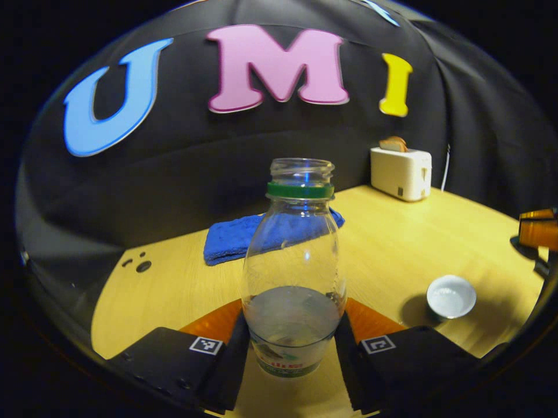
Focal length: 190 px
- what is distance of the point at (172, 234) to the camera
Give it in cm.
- Approx. 46.6 cm.
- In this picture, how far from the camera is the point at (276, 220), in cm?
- Approx. 9.1 cm.
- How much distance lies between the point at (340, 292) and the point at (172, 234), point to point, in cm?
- Approx. 50.5 cm.
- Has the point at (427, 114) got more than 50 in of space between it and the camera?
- Nope.
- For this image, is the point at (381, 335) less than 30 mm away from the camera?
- Nope.
